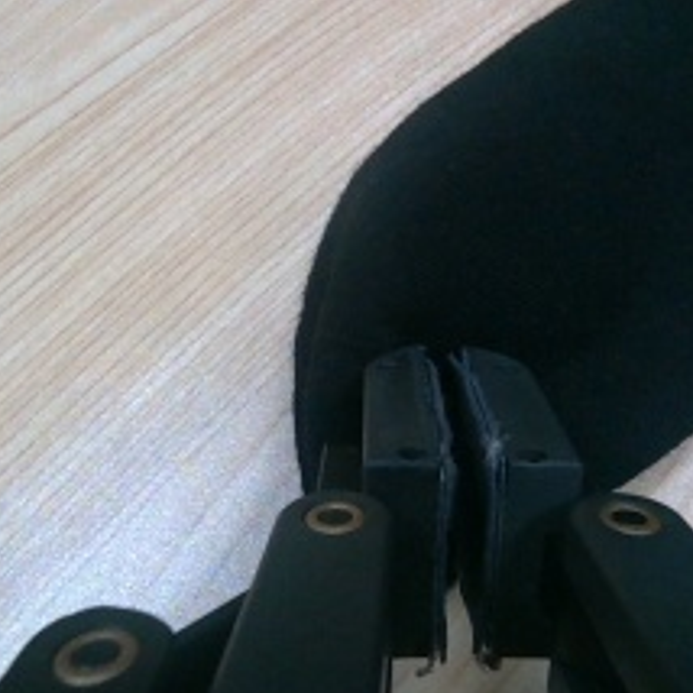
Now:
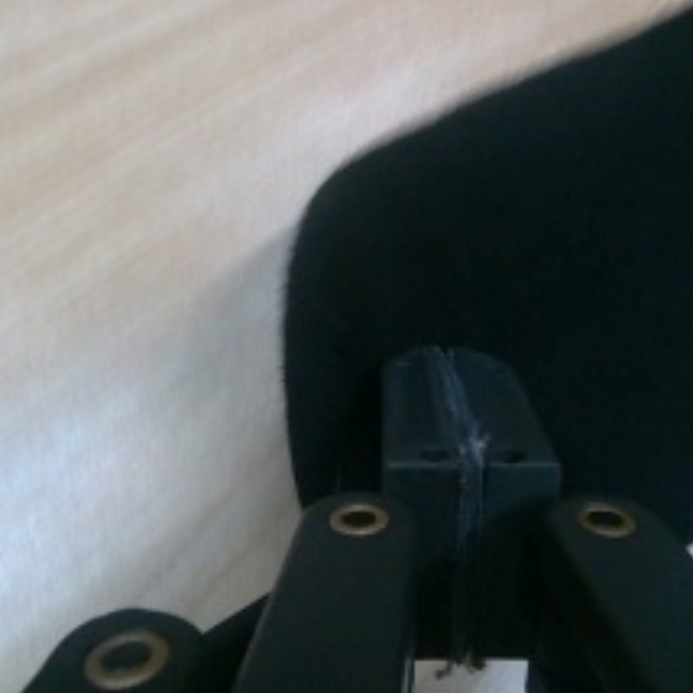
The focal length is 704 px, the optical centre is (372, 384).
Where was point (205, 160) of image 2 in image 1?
[176, 183]
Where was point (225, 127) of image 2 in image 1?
[193, 150]
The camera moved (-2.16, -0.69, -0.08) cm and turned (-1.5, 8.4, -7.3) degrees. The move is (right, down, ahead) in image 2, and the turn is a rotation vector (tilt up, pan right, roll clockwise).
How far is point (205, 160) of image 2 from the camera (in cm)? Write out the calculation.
Same point in image 1: (176, 183)
Lens distortion: small
Corrected for the turn = (176, 183) rotated by (1.5, -8.4, 7.3) degrees = (88, 120)
Shift in x = 88 - 205 = -117 px
Pixels from centre = 88 - 372 = -284 px
Depth = (focal length * move right - pixels from centre * move ahead) / shift = (704 * (-2.16) - (-284) * (-0.08)) / (-117) = (-1520.64 - 22.72) / (-117) = -1543.36 / (-117) = 13.2 cm
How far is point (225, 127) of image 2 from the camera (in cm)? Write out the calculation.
Same point in image 1: (193, 150)
Lens distortion: small
Corrected for the turn = (193, 150) rotated by (1.5, -8.4, 7.3) degrees = (111, 89)
Shift in x = 111 - 225 = -114 px
Pixels from centre = 111 - 372 = -261 px
Depth = (focal length * move right - pixels from centre * move ahead) / shift = (704 * (-2.16) - (-261) * (-0.08)) / (-114) = (-1520.64 - 20.88) / (-114) = -1541.52 / (-114) = 13.5 cm
